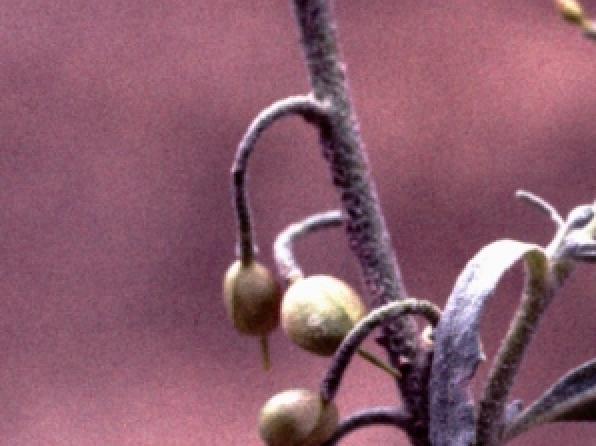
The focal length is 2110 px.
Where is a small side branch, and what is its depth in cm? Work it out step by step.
Position in the image: (247, 151)
Edge pixels: (239, 257), (293, 97)
Span in pixels = sqrt((293 - 239)**2 + (257 - 97)**2) = 169 px
Real span ~ 1.1 cm
Distance from the camera = focal length * real span / span in pixels = 2110 * 1.1 / 169 = 13.7 cm
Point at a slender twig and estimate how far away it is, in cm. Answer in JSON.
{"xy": [333, 71], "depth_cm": 14.2}
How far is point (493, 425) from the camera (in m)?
0.130
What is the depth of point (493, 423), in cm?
13.0
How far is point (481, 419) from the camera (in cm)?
13.0
